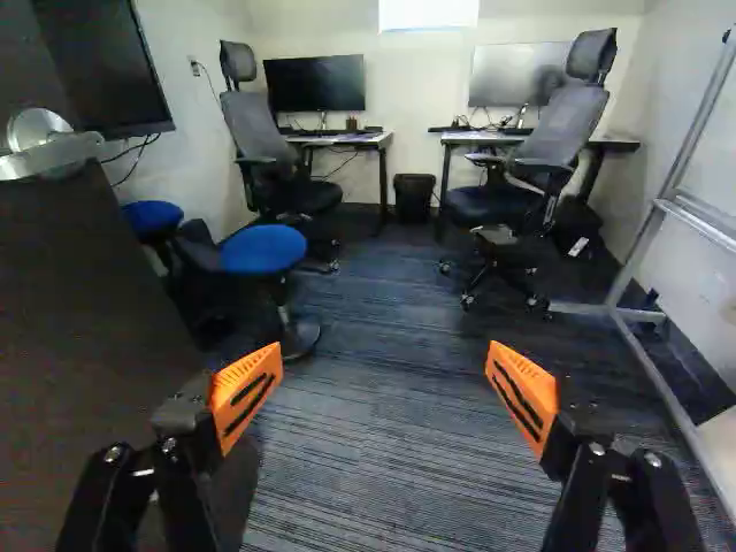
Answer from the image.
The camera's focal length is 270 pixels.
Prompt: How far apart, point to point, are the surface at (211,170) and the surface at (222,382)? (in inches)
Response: The real-world distance between the surface at (211,170) and the surface at (222,382) is approximately 93.1 in.

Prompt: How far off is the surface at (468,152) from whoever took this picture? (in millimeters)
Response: From the lens, the surface at (468,152) is about 2302 mm away.

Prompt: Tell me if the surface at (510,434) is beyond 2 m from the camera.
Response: no

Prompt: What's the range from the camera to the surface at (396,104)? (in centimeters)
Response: The estimated depth of the surface at (396,104) from the camera is 224.4 cm.

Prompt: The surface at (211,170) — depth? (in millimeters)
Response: Measured from the camera, the surface at (211,170) is 1993 mm away.

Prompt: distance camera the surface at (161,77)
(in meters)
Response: The surface at (161,77) has a depth from the camera of 1.551 m.

